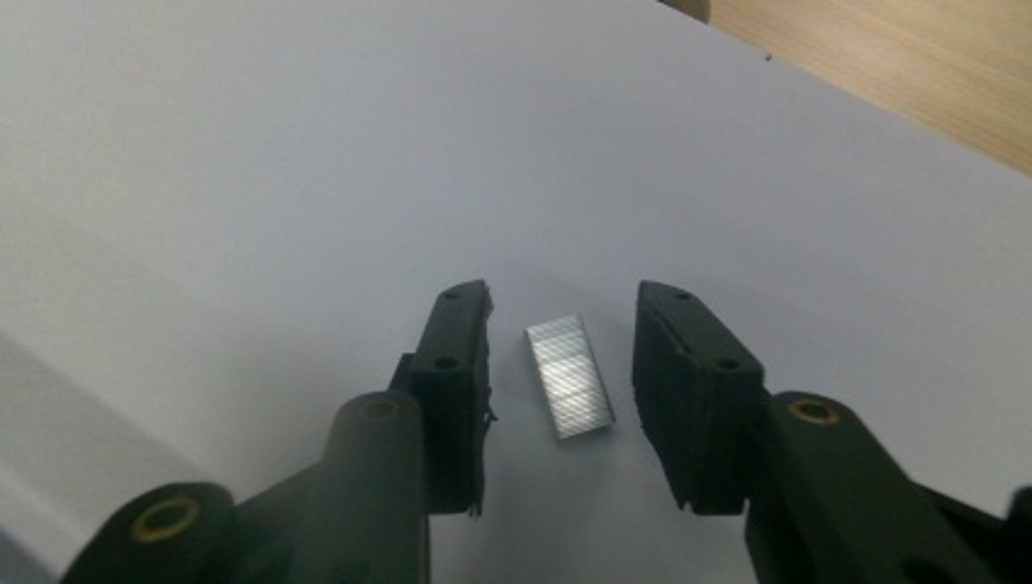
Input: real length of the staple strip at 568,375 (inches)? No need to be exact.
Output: It measures roughly 1 inch.
